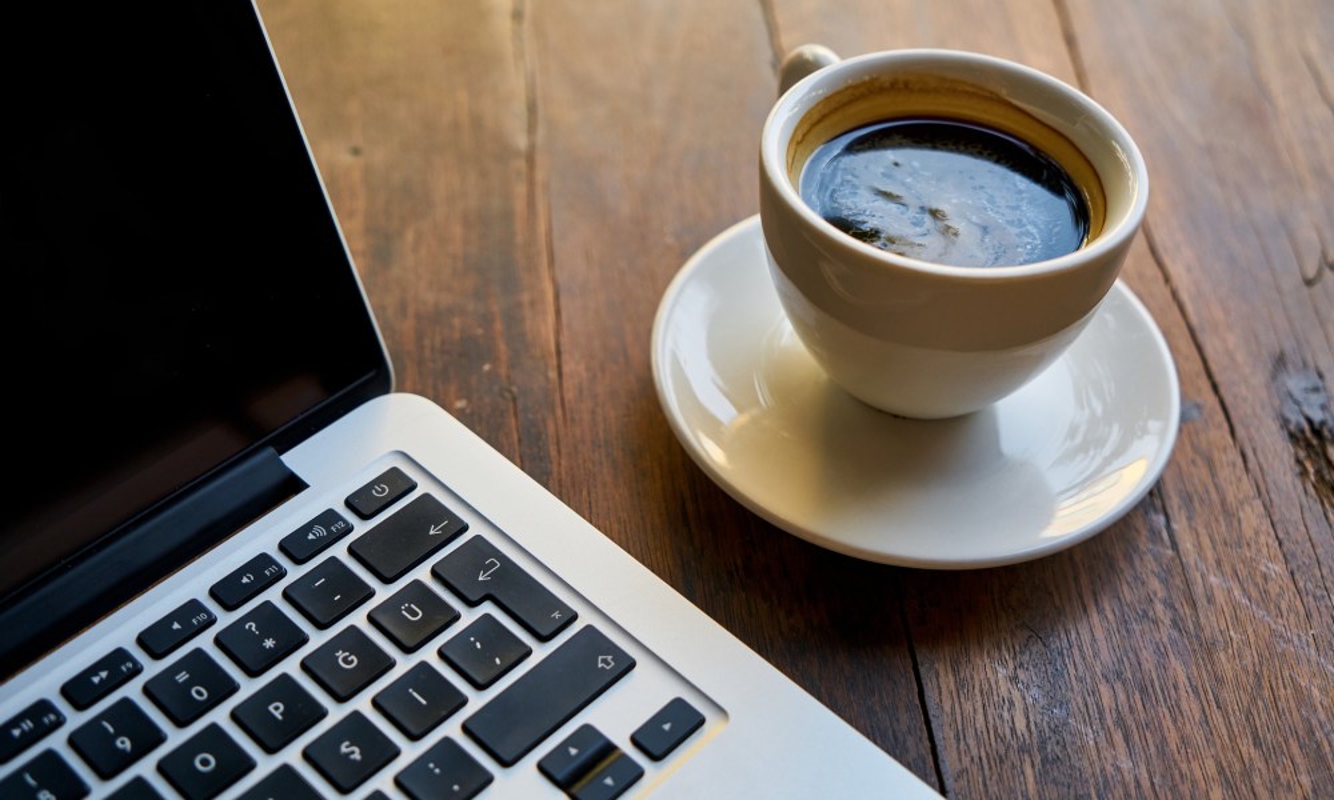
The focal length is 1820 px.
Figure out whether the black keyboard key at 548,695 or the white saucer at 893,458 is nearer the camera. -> The black keyboard key.
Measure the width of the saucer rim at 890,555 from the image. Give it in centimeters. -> Approx. 13.2 cm.
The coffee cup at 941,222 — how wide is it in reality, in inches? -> Approx. 3.7 in.
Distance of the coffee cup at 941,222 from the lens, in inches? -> Approx. 18.2 in.
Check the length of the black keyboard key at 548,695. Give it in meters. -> Approx. 0.037 m.
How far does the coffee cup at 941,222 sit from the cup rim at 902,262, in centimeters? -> Approx. 4.1 cm.
